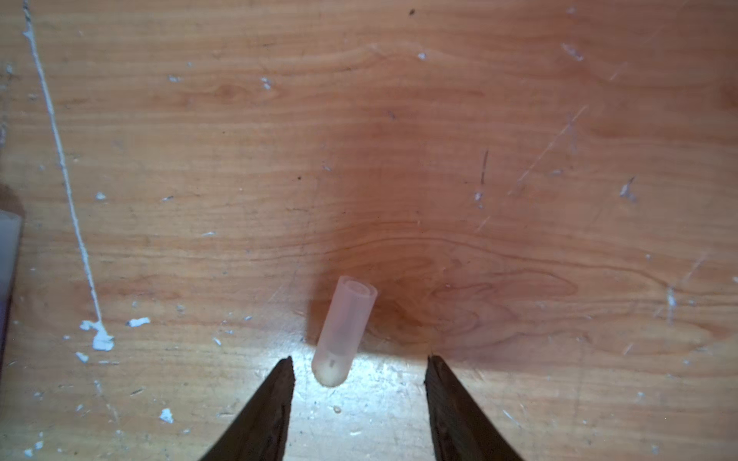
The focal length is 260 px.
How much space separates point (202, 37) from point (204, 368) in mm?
127

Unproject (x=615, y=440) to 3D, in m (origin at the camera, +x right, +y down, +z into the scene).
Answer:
(0.102, 0.081, 0.103)

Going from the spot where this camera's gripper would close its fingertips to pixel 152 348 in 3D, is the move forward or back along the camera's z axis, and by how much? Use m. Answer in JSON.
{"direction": "forward", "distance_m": 0.021}

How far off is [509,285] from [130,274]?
0.516 feet

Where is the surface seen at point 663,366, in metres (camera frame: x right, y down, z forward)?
(0.115, 0.051, 0.098)

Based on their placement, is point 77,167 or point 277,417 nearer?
point 277,417

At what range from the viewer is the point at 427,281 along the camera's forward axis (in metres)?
0.102

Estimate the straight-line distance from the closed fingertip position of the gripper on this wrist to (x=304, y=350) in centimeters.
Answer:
2.7

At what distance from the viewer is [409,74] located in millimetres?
93

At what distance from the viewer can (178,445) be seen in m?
0.120

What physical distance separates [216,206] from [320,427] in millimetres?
99

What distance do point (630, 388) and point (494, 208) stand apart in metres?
0.086

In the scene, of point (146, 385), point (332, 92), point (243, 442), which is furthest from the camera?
point (146, 385)

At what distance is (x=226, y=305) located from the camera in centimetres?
11.0

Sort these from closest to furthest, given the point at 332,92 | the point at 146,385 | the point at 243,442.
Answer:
1. the point at 243,442
2. the point at 332,92
3. the point at 146,385

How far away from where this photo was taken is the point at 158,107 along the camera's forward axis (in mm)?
102

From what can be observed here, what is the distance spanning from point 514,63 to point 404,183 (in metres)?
0.054

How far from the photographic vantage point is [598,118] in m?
0.090

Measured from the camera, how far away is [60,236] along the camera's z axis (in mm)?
112

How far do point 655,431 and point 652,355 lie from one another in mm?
30

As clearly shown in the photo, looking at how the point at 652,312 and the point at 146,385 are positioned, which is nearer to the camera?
the point at 652,312

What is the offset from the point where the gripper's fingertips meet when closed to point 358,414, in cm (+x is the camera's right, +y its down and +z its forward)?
(0.0, 2.6, 1.6)

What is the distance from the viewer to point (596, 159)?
9.2cm

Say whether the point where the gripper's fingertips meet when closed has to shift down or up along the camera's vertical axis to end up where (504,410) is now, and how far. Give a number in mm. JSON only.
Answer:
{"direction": "down", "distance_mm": 21}

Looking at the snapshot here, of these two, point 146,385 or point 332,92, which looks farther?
point 146,385

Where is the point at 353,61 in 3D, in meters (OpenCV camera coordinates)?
(-0.003, -0.055, 0.094)

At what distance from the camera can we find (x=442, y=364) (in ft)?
0.283
